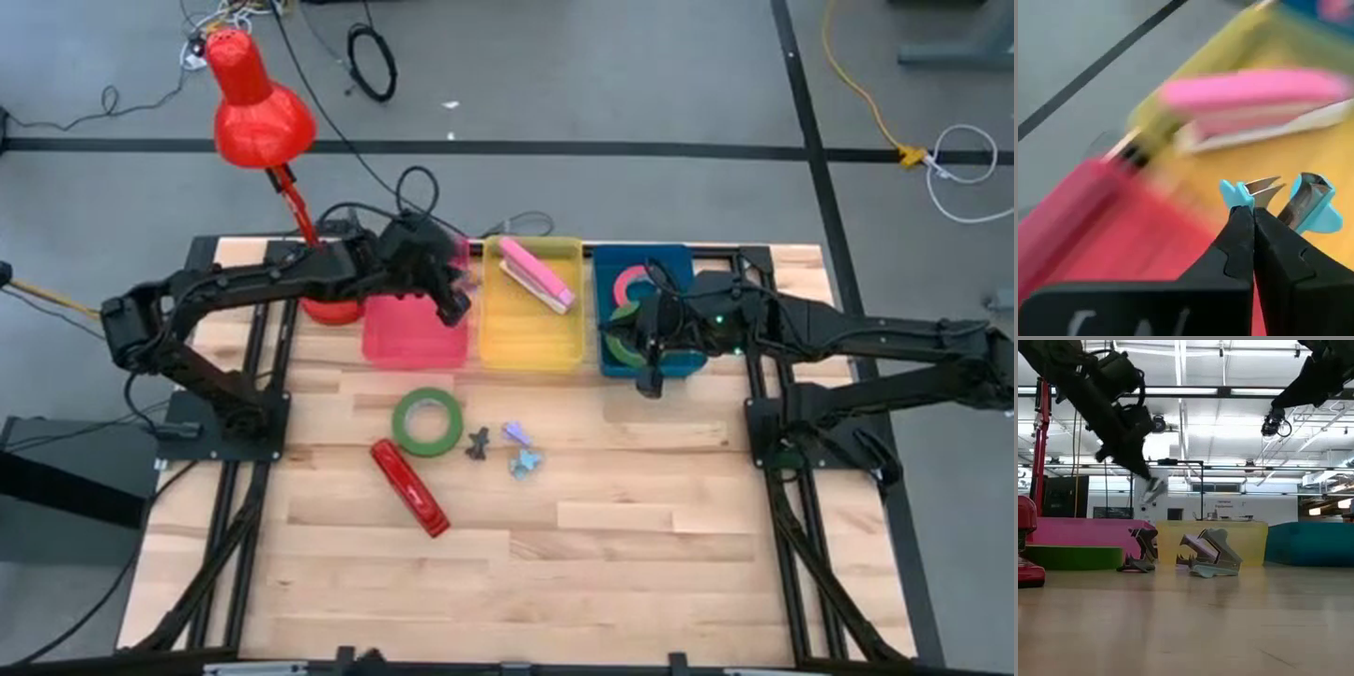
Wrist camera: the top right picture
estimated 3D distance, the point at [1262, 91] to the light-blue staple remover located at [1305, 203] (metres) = 0.143
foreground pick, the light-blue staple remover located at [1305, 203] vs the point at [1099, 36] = light-blue staple remover located at [1305, 203]
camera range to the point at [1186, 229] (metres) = 0.253
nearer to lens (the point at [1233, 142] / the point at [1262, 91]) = point at [1262, 91]
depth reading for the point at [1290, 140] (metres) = 0.291
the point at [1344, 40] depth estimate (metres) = 0.255
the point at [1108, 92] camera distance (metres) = 1.465
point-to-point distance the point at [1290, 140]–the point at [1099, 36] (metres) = 1.581
